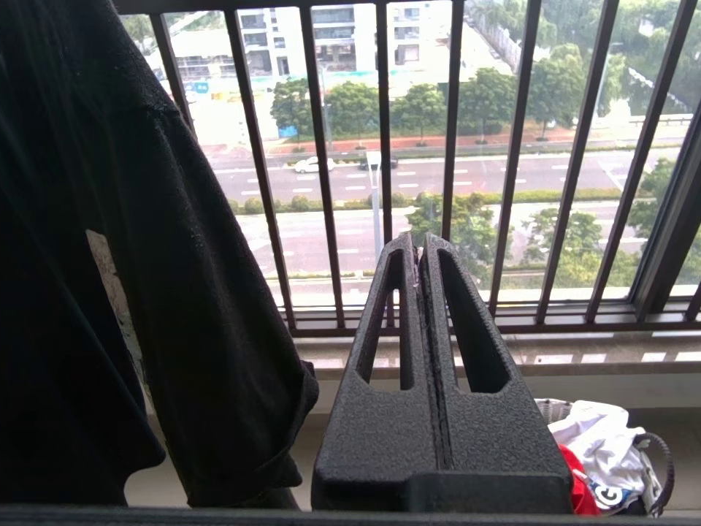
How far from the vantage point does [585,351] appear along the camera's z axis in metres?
1.14

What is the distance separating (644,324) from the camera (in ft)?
3.71

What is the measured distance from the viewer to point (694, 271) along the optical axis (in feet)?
3.62

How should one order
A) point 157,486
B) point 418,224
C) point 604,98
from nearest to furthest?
point 604,98 < point 418,224 < point 157,486

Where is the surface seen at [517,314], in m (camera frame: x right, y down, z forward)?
(0.416, 0.128, 1.172)

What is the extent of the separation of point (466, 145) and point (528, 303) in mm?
477

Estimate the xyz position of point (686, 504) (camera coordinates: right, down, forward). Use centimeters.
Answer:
(80.6, 57.9, 109.1)

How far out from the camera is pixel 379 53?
2.681 feet

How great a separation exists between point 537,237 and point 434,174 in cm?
29.5

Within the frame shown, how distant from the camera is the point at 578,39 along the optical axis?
31.08 inches

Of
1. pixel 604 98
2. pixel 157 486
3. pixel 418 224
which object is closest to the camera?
pixel 604 98

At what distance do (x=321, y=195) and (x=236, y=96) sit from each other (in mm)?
247

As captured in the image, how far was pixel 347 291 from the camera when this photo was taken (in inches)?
47.02

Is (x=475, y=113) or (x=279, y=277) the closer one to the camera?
(x=475, y=113)

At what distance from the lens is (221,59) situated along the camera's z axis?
84.3 centimetres

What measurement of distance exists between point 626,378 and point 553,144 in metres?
0.64

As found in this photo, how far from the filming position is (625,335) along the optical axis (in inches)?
45.92

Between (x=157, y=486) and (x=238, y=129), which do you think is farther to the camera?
(x=157, y=486)

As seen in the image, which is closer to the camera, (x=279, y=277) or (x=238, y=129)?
(x=238, y=129)

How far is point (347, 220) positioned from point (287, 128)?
0.24 m

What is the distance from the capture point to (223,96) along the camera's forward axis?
2.914ft

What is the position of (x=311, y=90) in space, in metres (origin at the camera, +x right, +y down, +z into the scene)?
(-0.070, -0.310, 0.862)

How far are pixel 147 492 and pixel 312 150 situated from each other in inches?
38.60
